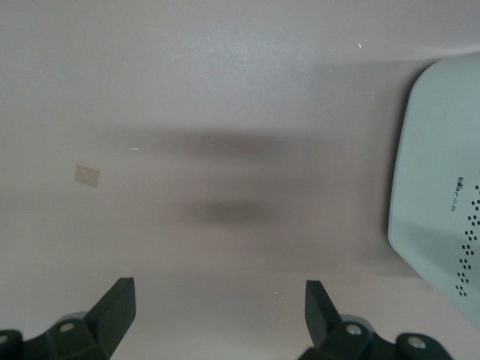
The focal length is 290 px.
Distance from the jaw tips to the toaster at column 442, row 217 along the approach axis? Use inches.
4.2 inches

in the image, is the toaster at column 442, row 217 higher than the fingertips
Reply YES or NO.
YES

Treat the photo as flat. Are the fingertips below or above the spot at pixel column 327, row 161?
below

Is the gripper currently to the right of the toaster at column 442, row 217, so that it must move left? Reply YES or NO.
NO

